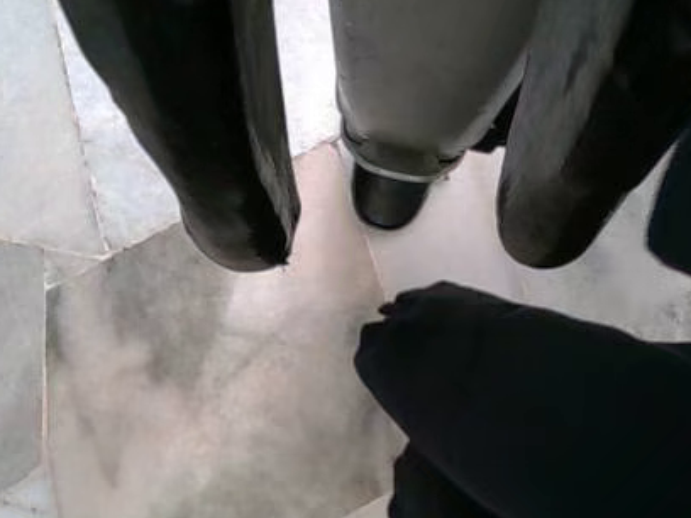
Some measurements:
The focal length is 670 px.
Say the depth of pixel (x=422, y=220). 24.5 in
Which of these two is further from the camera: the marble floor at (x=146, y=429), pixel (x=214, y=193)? The marble floor at (x=146, y=429)
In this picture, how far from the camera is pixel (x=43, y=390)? 24.2 in
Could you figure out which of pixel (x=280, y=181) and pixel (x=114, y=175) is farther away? Pixel (x=114, y=175)
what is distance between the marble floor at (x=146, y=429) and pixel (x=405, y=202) 12.2 in
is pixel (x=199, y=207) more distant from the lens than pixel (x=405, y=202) Nope
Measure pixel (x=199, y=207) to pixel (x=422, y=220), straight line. 21.7 in
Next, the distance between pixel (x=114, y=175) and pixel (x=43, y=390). 8.1 in
